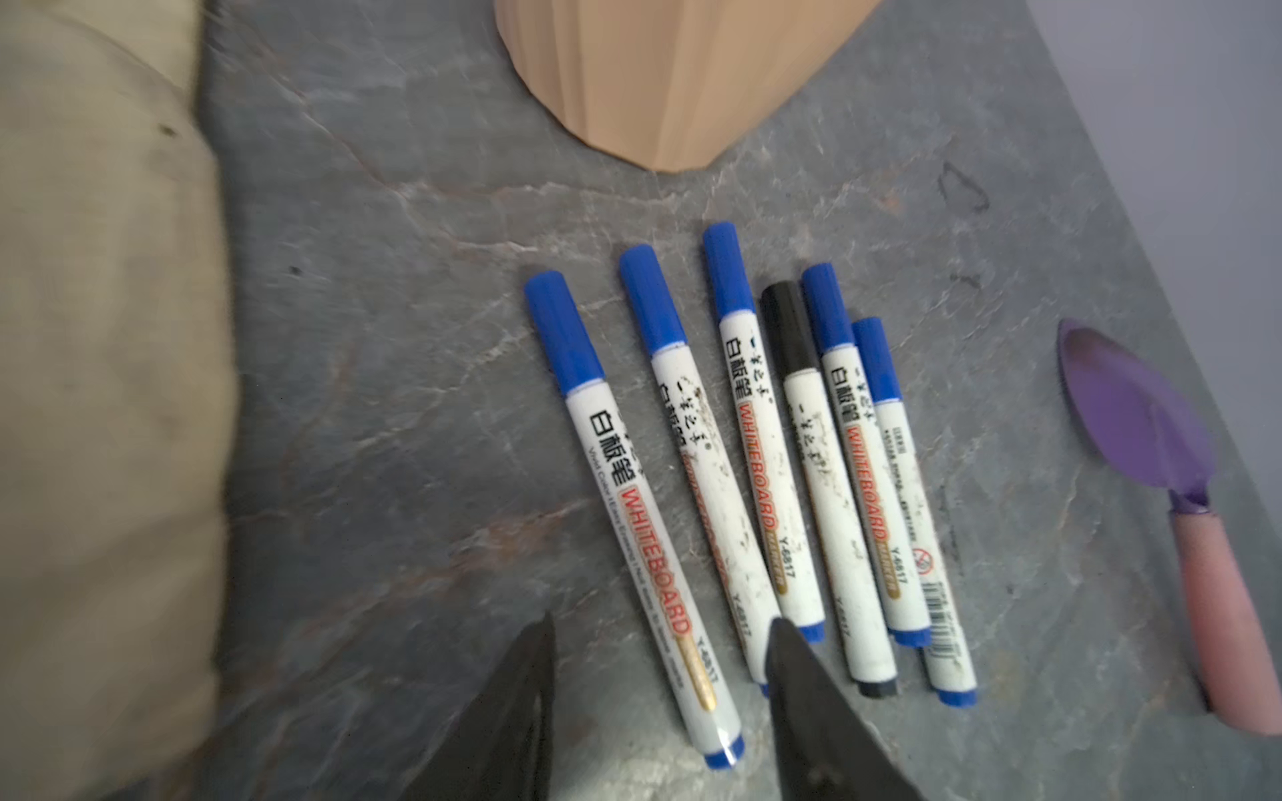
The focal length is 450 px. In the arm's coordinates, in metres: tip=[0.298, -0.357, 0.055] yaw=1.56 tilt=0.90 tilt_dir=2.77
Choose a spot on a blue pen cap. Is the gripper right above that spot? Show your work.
Blue pen cap: pixel (870, 335)
Going straight down, the gripper lands at: (592, 635)
Offset right in the image ≈ 0.112 m
Offset up in the image ≈ 0.101 m
Image right, in the arm's axes = (cos(yaw), sin(yaw)) = (cos(1.56), sin(1.56)) = (0.011, 1.000)
Image up, in the arm's axes = (-sin(yaw), cos(yaw)) = (-1.000, 0.011)
Move = offset right · image right + offset up · image up = 0.112 · (0.011, 1.000) + 0.101 · (-1.000, 0.011) = (-0.100, 0.113) m
Goal = tip + move = (0.298, -0.357) + (-0.100, 0.113) = (0.198, -0.244) m
Distance to move = √((-0.100)² + 0.113²) = 0.151 m
Lined up (within 0.02 m)? 0.151 ≥ 0.02, so no
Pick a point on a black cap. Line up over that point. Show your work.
Black cap: pixel (790, 338)
Going straight down, the gripper lands at: (592, 635)
Offset right in the image ≈ 0.071 m
Offset up in the image ≈ 0.093 m
Image right, in the arm's axes = (cos(yaw), sin(yaw)) = (cos(1.56), sin(1.56)) = (0.011, 1.000)
Image up, in the arm's axes = (-sin(yaw), cos(yaw)) = (-1.000, 0.011)
Move = offset right · image right + offset up · image up = 0.071 · (0.011, 1.000) + 0.093 · (-1.000, 0.011) = (-0.092, 0.072) m
Goal = tip + move = (0.298, -0.357) + (-0.092, 0.072) = (0.206, -0.285) m
Distance to move = √((-0.092)² + 0.072²) = 0.117 m
Lined up to begin with (within 0.02 m)? 0.117 ≥ 0.02, so no
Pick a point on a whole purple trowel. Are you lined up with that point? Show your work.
Whole purple trowel: pixel (1146, 429)
Going straight down, the gripper lands at: (592, 635)
Offset right in the image ≈ 0.297 m
Offset up in the image ≈ 0.079 m
Image right, in the arm's axes = (cos(yaw), sin(yaw)) = (cos(1.56), sin(1.56)) = (0.011, 1.000)
Image up, in the arm's axes = (-sin(yaw), cos(yaw)) = (-1.000, 0.011)
Move = offset right · image right + offset up · image up = 0.297 · (0.011, 1.000) + 0.079 · (-1.000, 0.011) = (-0.076, 0.298) m
Goal = tip + move = (0.298, -0.357) + (-0.076, 0.298) = (0.222, -0.059) m
Distance to move = √((-0.076)² + 0.298²) = 0.308 m
Lined up (within 0.02 m)? 0.308 ≥ 0.02, so no
